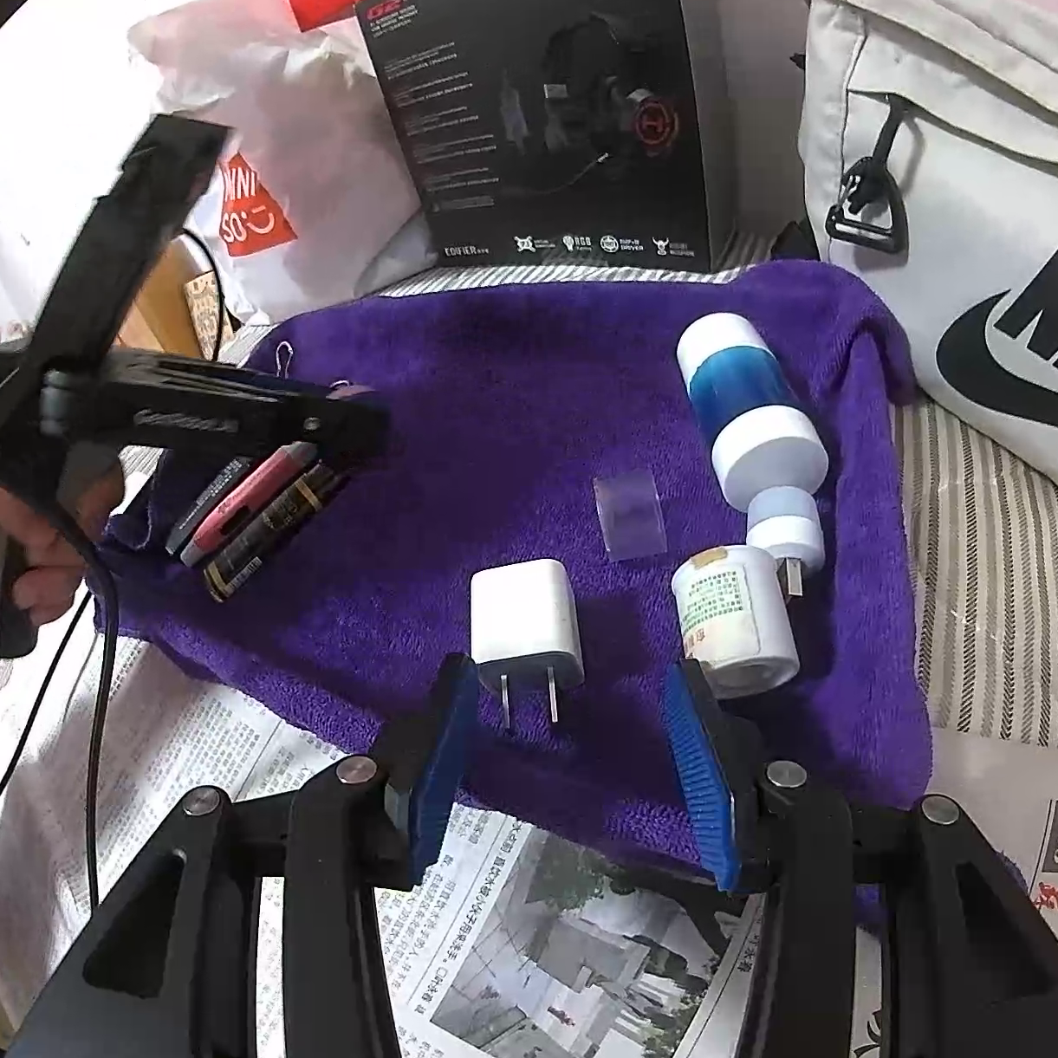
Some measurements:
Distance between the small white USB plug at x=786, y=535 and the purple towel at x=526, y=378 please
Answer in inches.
approximately 5.9 in
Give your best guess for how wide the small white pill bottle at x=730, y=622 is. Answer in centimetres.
approximately 2.7 cm
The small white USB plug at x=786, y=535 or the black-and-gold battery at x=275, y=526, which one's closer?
the small white USB plug
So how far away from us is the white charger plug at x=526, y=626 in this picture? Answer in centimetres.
approximately 13.2 cm
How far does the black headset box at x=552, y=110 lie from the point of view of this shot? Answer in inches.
approximately 9.3 in
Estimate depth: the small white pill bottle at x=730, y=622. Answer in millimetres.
approximately 120 mm
